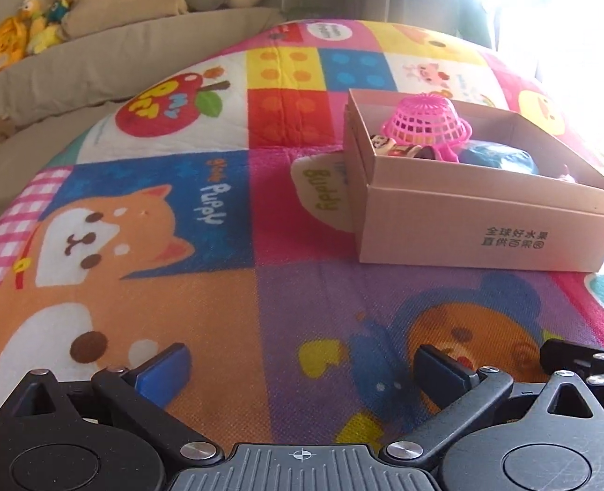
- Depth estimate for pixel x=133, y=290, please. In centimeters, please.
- 19.0 centimeters
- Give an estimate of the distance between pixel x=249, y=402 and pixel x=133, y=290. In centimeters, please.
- 10.3 centimeters
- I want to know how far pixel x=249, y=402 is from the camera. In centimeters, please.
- 13.6 centimeters
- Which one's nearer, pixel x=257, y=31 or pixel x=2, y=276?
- pixel x=2, y=276
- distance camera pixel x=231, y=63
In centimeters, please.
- 41.6 centimeters
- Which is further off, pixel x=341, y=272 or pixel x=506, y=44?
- pixel x=506, y=44
